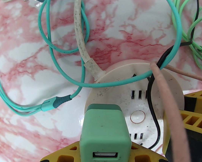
**The marble table at <117, 24> — depth in cm? Answer in JSON.**
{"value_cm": 11.9}

**Work out which of the spot at <13, 100> and the spot at <79, 151> is closer to the camera. Answer in JSON.**
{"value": "spot at <79, 151>"}

**How far away from the viewer does the green plug at <105, 136> sit in cm? Answer in JSON.**
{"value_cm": 5.6}

**Distance from the marble table at <117, 24> to the green plug at <105, 136> in cm? Answer in JSON.**
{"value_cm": 10.5}

